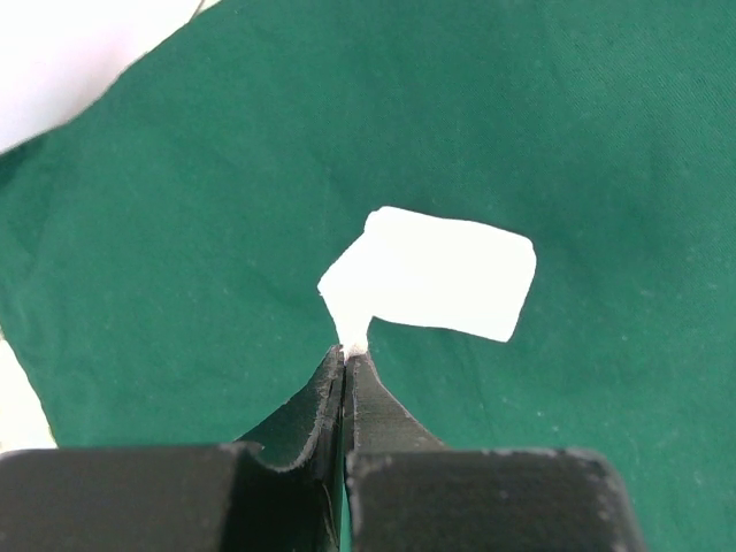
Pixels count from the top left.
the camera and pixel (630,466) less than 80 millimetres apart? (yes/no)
No.
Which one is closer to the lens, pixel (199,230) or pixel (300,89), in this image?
Pretty sure it's pixel (300,89).
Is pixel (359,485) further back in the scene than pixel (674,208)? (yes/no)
No.
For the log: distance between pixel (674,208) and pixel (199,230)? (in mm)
Best guess: 205 millimetres.
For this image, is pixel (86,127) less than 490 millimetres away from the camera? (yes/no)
Yes.
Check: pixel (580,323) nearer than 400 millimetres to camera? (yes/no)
Yes.
